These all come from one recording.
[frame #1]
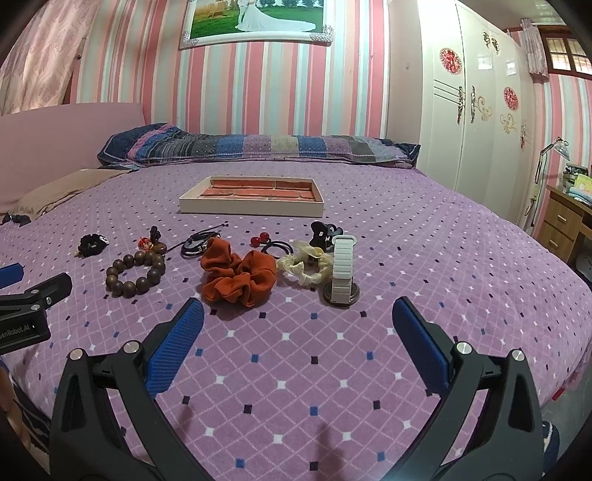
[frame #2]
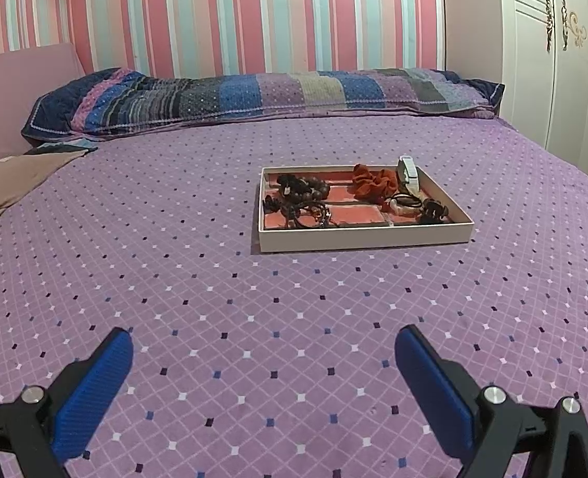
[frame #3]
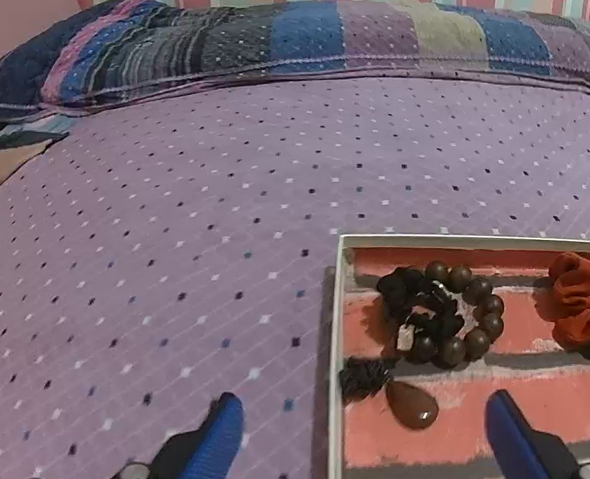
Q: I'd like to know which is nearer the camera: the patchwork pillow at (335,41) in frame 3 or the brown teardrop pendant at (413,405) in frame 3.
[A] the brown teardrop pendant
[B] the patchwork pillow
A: [A] the brown teardrop pendant
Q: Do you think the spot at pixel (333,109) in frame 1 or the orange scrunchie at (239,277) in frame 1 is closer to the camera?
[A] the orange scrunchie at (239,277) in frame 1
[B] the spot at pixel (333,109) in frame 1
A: [A] the orange scrunchie at (239,277) in frame 1
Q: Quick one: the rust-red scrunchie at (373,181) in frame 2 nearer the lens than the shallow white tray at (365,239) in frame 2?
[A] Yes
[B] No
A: [B] No
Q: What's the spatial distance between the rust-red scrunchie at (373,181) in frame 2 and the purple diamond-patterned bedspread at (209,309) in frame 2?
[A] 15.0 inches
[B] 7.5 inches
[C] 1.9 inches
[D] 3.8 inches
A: [A] 15.0 inches
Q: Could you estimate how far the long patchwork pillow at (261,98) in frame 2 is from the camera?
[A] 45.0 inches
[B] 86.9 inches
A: [A] 45.0 inches
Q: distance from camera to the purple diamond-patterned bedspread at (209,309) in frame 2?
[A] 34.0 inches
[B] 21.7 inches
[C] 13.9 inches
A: [C] 13.9 inches
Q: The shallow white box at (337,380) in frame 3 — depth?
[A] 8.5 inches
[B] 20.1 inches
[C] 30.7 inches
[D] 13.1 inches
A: [A] 8.5 inches
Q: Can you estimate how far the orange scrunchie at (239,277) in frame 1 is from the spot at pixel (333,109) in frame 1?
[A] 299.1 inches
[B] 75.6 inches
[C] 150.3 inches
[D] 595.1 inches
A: [B] 75.6 inches
